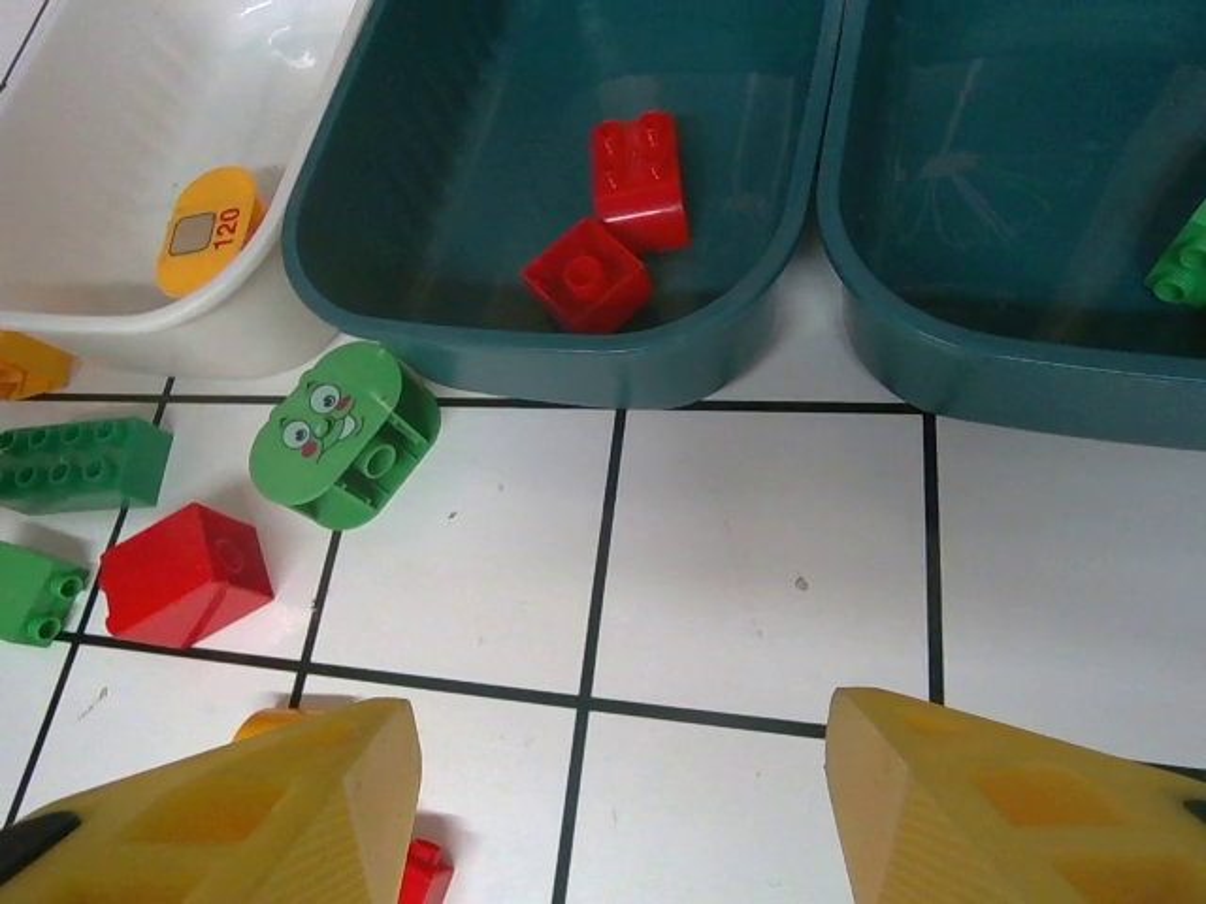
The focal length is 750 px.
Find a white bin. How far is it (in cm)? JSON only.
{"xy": [132, 95], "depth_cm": 35.0}
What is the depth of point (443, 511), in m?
0.261
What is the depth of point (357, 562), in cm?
26.2
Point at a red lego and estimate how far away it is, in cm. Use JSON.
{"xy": [185, 575], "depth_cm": 23.9}
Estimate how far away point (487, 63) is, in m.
0.325
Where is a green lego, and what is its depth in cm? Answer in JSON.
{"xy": [349, 434], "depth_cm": 24.4}
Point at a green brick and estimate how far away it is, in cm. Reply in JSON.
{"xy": [40, 588], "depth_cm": 27.1}
